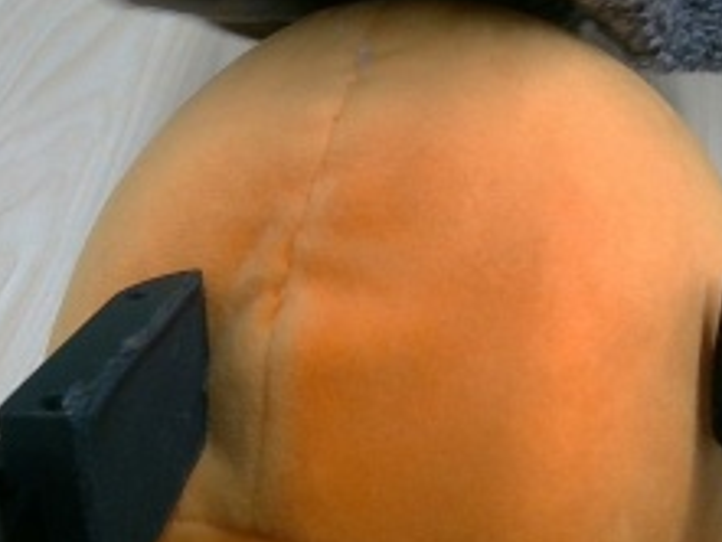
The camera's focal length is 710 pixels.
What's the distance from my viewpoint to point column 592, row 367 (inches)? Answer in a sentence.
Point column 592, row 367 sits 3.3 in from the camera.
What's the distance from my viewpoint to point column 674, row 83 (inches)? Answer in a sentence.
Point column 674, row 83 sits 9.6 in from the camera.
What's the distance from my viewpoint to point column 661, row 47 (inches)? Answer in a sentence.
Point column 661, row 47 sits 5.4 in from the camera.
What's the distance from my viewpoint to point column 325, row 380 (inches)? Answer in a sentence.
Point column 325, row 380 sits 3.4 in from the camera.
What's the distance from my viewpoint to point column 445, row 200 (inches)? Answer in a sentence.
Point column 445, row 200 sits 3.5 in from the camera.
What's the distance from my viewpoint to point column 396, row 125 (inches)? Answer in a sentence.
Point column 396, row 125 sits 3.6 in from the camera.
